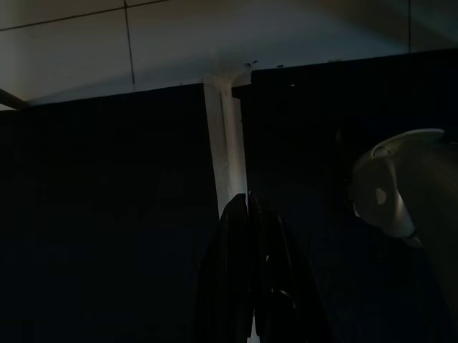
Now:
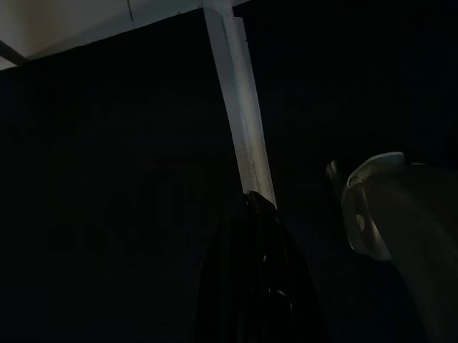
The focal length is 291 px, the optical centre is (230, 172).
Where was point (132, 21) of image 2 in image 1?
[133, 84]
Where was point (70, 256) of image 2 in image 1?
[56, 294]
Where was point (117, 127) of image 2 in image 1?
[110, 183]
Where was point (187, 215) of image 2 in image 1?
[170, 273]
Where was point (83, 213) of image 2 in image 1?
[72, 257]
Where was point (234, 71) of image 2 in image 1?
[227, 148]
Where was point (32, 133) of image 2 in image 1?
[28, 176]
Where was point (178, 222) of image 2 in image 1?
[161, 278]
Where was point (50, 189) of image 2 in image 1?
[42, 230]
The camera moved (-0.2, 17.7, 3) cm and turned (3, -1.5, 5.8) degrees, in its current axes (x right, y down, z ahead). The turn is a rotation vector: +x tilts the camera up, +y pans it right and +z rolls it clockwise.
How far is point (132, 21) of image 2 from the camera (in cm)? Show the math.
Match in image 1: (133, 84)
Lens distortion: small
Without the rotation = (133, 84) rotated by (-3, 1.5, -5.8) degrees = (135, 111)
Shift in y = 111 - 21 = 90 px
Pixels from centre = 111 - 172 = -61 px
Depth = (focal length * move down - pixels from centre * move ahead) / shift = (291 * 17.7 - (-61) * 3) / 90 = (5150.7 - (-183)) / 90 = 5333.7 / 90 = 59.3 cm
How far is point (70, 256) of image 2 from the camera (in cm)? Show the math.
Match in image 1: (56, 294)
Lens distortion: small
Without the rotation = (56, 294) rotated by (-3, 1.5, -5.8) degrees = (76, 327)
Shift in y = 327 - 256 = 71 px
Pixels from centre = 327 - 172 = 155 px
Depth = (focal length * move down - pixels from centre * move ahead) / shift = (291 * 17.7 - 155 * 3) / 71 = (5150.7 - 465) / 71 = 4685.7 / 71 = 66.0 cm
